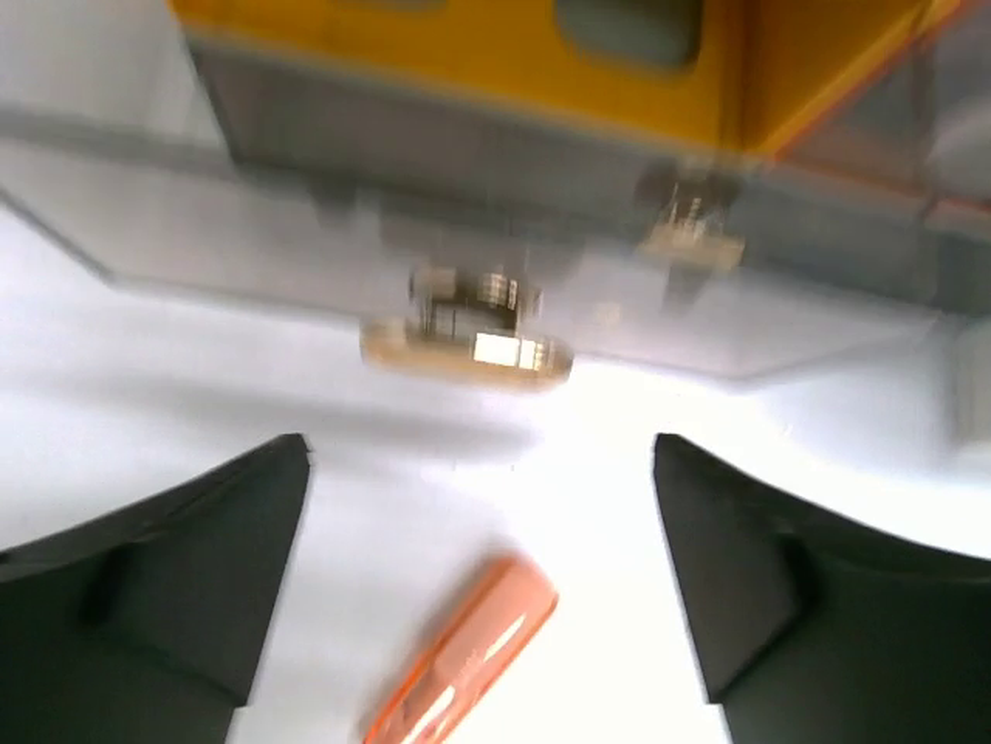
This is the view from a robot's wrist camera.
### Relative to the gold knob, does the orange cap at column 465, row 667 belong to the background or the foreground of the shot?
The background.

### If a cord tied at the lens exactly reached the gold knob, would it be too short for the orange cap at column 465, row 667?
Yes.

